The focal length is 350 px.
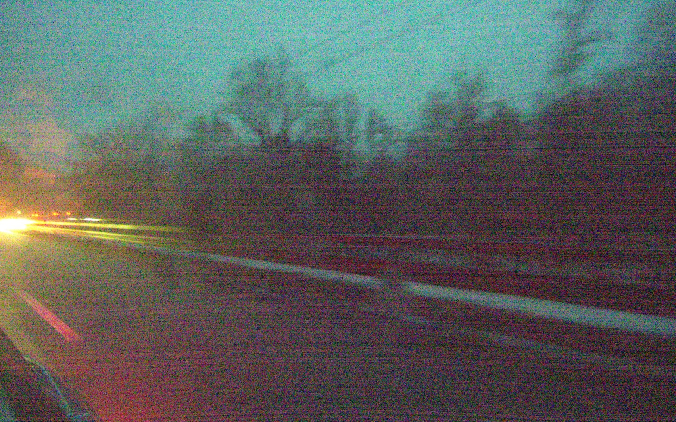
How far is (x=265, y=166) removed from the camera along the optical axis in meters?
42.8

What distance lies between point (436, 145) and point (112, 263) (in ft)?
117

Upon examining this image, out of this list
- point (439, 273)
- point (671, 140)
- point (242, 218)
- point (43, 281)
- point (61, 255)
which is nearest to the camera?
point (43, 281)

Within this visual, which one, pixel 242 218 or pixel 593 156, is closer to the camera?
pixel 593 156

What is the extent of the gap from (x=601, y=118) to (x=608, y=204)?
27.7ft

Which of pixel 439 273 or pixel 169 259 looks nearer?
pixel 169 259

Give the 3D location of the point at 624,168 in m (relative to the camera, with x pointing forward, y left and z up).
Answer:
(28.62, -23.73, 3.26)

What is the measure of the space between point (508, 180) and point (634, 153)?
888cm

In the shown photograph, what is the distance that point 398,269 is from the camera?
60.9 ft

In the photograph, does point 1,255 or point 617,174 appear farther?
point 617,174

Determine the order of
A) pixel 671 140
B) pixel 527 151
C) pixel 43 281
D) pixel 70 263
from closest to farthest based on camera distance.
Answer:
1. pixel 43 281
2. pixel 70 263
3. pixel 671 140
4. pixel 527 151

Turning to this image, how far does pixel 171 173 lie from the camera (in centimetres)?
4722

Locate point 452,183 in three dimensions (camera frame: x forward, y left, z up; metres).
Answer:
(28.02, -9.60, 2.05)

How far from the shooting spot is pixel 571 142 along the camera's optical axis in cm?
2749

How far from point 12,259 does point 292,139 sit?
31.9 meters

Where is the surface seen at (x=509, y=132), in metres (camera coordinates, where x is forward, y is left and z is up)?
(44.08, -22.23, 9.47)

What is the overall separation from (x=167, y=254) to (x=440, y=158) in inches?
1320

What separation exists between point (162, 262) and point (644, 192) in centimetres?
2989

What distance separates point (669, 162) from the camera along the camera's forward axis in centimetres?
2324

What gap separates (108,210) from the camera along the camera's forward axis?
6911cm

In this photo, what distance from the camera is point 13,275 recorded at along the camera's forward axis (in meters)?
9.24

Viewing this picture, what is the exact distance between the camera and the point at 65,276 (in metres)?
9.02

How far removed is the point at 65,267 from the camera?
1058cm
